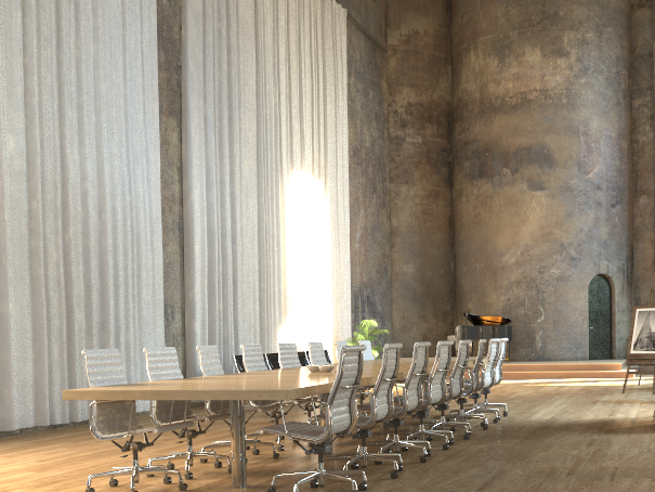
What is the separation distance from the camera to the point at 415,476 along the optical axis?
711 centimetres

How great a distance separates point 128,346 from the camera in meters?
13.3

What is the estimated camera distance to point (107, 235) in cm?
1293

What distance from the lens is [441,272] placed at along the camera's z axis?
88.3ft

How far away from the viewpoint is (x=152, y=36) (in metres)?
14.6

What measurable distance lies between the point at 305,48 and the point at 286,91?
1636 millimetres

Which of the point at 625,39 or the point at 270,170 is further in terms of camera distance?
the point at 625,39

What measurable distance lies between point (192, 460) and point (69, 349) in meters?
4.97

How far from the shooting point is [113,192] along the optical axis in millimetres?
13280

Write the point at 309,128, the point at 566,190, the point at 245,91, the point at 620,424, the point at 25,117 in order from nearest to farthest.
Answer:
the point at 620,424, the point at 25,117, the point at 245,91, the point at 309,128, the point at 566,190

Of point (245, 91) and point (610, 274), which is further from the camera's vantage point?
point (610, 274)

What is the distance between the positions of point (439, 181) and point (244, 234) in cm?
1117

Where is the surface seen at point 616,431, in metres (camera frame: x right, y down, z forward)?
(3.10, 1.98, 9.87)

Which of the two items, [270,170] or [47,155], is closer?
[47,155]

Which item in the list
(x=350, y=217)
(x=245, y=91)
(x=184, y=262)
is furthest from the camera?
(x=350, y=217)

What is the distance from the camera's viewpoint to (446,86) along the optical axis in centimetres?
2766

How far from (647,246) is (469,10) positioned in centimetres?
805

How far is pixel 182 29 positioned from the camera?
51.5ft

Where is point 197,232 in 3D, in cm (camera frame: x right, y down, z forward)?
(-204, -19, 1544)

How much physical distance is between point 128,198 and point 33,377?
3168 mm

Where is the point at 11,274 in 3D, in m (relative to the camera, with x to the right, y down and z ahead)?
(-3.55, 0.35, 11.12)

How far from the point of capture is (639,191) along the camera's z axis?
25.9 metres

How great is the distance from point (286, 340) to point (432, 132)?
10.6m
